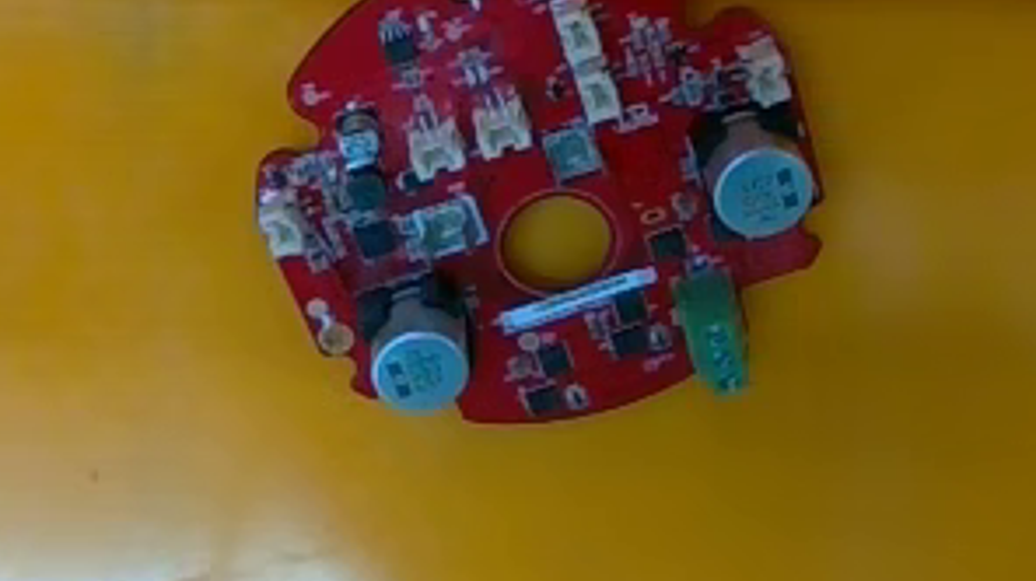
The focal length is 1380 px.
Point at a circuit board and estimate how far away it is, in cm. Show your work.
Position in the image: (428, 127)
Edge pixels: (260, 192), (805, 207)
Apparent span = sqrt((805 - 260)^2 + (207 - 192)^2) = 545 px
Actual span ≈ 8.8 cm
Depth = focal length * actual span / apparent span = 1380 * 8.8 / 545 = 22.3 cm
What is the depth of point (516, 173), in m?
0.23
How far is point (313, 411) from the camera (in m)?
0.25
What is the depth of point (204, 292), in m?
0.24
